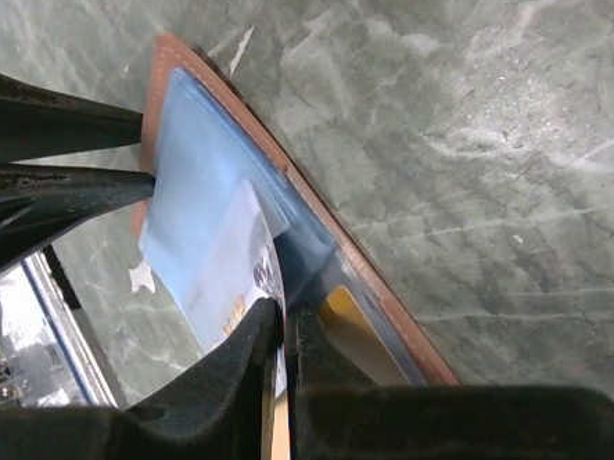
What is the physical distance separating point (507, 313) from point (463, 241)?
17 mm

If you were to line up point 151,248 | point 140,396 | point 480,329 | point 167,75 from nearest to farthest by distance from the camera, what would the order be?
point 480,329 < point 167,75 < point 151,248 < point 140,396

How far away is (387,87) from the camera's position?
116mm

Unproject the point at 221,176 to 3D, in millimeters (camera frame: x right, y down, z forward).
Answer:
(-26, -16, 168)

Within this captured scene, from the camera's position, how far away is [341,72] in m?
0.124

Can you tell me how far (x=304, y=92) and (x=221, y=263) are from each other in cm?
7.1

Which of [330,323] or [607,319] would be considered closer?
[607,319]

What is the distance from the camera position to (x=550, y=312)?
0.102 meters

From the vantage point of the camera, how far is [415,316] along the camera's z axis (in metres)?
0.130

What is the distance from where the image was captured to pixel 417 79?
0.110m

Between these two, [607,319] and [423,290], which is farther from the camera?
[423,290]

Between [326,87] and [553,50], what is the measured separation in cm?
5.5

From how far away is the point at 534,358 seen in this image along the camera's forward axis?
107mm

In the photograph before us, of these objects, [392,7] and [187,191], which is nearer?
[392,7]

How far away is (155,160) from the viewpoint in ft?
0.646

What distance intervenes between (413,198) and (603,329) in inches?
1.77

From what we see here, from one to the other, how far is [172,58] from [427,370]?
122mm

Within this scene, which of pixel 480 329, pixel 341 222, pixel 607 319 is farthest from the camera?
pixel 341 222

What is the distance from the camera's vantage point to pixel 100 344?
1.168 feet

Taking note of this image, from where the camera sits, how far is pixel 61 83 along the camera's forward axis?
26.4 centimetres

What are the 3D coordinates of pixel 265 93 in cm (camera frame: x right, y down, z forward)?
(-1.1, -3.7, 14.7)

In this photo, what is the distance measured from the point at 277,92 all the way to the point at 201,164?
44 millimetres

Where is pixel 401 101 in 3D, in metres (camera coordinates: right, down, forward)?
(0.020, -0.027, 0.114)
